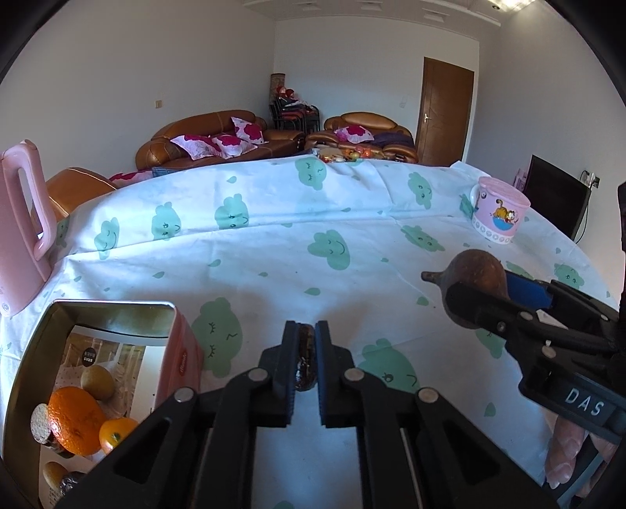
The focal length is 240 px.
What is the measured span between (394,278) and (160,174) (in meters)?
1.31

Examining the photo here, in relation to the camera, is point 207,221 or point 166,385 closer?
point 166,385

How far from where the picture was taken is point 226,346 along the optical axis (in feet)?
0.53

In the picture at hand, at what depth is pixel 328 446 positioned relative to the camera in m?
0.11

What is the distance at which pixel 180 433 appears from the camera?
1.89 inches

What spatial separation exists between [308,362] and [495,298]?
9.8 centimetres

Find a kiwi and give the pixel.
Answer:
[98, 382]

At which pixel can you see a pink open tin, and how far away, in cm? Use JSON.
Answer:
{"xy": [181, 348], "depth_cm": 11.7}

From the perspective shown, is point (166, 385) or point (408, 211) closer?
point (166, 385)

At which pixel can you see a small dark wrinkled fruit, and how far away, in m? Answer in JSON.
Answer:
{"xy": [305, 361], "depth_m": 0.111}

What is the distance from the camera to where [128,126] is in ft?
4.93

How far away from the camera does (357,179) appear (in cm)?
31.7

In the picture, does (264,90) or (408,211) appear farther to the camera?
(264,90)

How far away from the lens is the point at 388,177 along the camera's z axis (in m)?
0.33

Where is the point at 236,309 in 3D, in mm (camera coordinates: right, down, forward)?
(-57, 34, 188)

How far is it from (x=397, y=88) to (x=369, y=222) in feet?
13.38

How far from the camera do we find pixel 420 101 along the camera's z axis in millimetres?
2872

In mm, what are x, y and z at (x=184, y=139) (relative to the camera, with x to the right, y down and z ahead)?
(-1120, -1180, 1764)

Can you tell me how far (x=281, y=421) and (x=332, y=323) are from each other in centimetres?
12.0

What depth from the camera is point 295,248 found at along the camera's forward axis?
0.26 meters
